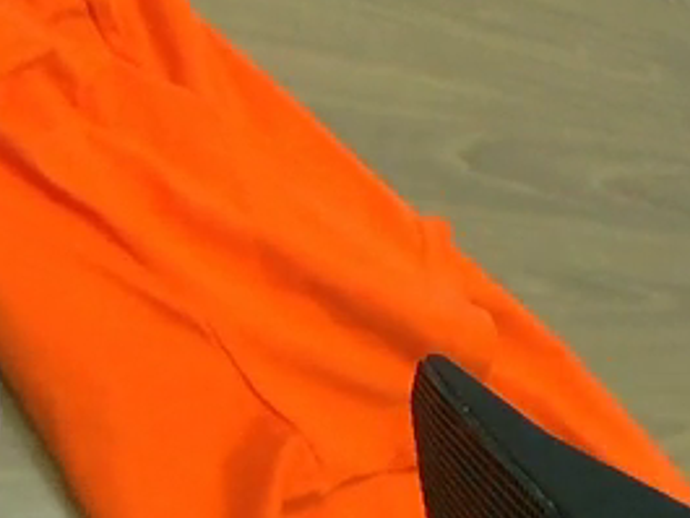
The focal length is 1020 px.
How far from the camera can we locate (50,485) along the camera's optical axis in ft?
1.128

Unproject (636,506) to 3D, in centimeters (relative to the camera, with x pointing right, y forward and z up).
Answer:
(2.5, 9.1, -2.2)

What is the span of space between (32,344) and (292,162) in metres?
0.159

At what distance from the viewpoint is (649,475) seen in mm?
511

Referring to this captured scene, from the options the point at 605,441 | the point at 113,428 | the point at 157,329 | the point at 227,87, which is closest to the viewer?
the point at 113,428

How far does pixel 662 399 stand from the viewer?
0.558 metres

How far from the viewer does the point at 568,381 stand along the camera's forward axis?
49.7 cm

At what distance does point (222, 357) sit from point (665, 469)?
0.252 m

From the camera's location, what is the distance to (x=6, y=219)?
14.01 inches

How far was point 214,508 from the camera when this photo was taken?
351 mm

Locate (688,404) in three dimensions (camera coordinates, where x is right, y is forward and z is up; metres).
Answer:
(0.183, 0.568, -0.078)

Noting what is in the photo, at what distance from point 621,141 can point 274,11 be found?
0.246m

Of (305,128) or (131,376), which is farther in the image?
(305,128)

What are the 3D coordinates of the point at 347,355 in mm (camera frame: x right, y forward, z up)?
(0, 418, -39)

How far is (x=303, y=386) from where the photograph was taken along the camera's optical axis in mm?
402

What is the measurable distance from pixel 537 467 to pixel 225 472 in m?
0.272

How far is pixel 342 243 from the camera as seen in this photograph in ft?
1.460

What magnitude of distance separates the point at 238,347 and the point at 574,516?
0.315m

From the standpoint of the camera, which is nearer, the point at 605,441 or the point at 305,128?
the point at 305,128

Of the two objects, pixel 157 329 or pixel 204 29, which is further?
pixel 204 29

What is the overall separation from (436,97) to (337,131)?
3.11 inches

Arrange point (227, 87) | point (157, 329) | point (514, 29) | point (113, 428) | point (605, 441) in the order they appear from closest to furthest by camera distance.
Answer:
point (113, 428)
point (157, 329)
point (227, 87)
point (605, 441)
point (514, 29)

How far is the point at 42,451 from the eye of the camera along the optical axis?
13.68 inches
